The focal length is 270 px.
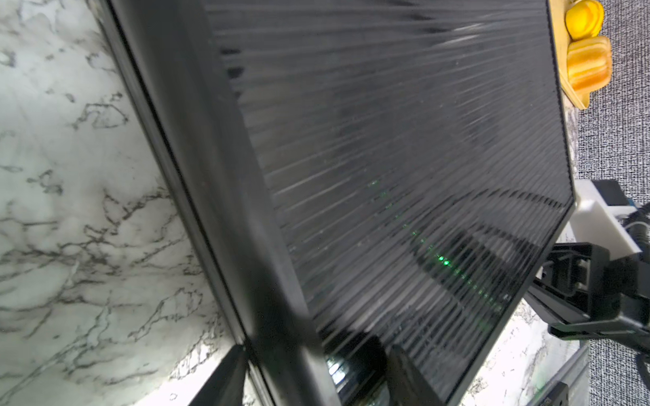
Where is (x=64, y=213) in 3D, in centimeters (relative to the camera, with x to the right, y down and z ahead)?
(-8.8, 0.3, 8.5)

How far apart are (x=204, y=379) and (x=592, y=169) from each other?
2.817ft

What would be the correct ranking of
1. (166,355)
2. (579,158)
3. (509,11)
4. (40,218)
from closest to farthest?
(40,218), (166,355), (509,11), (579,158)

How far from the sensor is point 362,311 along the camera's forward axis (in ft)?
0.28

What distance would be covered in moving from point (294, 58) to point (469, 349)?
12.7 cm

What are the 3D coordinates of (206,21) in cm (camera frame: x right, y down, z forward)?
(-2.7, -3.8, 5.9)

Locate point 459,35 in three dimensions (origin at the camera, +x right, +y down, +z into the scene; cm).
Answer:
(6.2, -7.4, 13.2)

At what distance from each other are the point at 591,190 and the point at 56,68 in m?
0.37

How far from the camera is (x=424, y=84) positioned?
0.374 feet

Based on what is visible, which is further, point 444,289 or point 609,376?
point 609,376

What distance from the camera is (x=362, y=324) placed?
85mm

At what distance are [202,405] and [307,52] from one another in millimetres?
91

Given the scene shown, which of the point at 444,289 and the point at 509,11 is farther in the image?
the point at 509,11

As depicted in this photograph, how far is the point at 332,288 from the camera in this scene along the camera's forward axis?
8.0 cm

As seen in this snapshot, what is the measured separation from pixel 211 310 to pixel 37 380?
0.06 metres

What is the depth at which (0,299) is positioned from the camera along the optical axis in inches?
2.99

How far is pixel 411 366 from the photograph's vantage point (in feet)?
0.25

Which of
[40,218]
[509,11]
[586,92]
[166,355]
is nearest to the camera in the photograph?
[40,218]

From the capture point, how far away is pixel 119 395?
3.70 inches

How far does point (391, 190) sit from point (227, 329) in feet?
0.29

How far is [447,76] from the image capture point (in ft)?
0.41

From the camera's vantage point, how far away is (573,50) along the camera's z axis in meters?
0.51

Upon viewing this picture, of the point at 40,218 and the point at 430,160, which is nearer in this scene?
the point at 40,218
